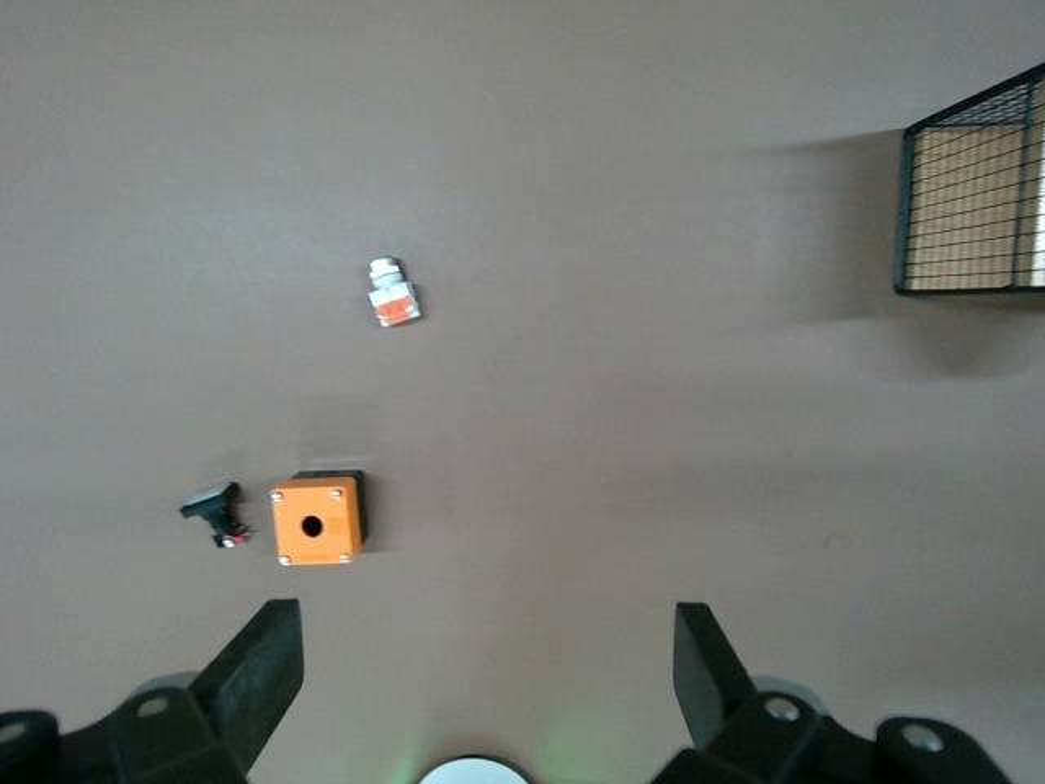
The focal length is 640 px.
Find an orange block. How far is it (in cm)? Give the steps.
Pixel: (317, 507)
Endpoints: (274, 521), (364, 514)
Apparent size = √((364 − 274)² + (521 − 514)²) = 90 px
Actual size ≈ 8.3 cm
Depth = focal length × actual size / apparent size = 640 × 8.3 / 90 = 59.0 cm
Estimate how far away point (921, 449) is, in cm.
64.7
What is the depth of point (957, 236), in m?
0.54
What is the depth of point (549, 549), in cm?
66.8
